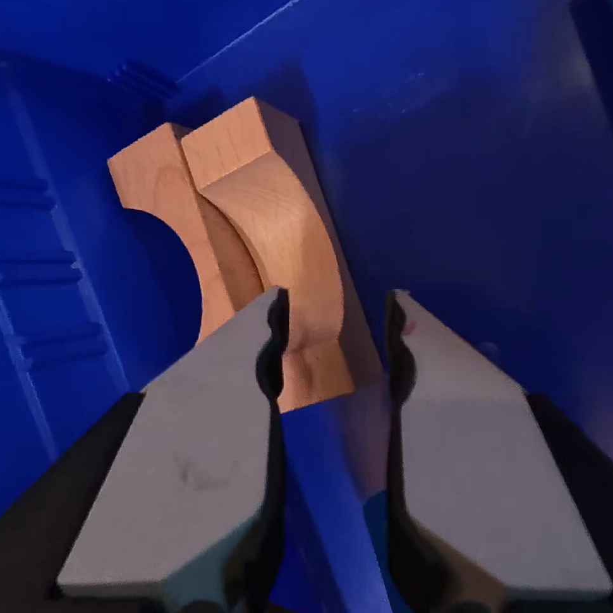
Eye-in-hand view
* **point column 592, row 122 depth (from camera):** 6 in
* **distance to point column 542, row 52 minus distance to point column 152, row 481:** 3 in
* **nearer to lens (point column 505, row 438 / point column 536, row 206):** point column 505, row 438
